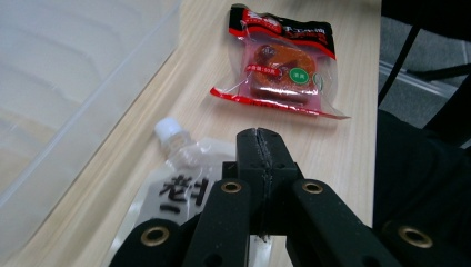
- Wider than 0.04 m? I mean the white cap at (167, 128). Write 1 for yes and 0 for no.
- 0
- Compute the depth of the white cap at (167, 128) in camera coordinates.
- 16.9 cm
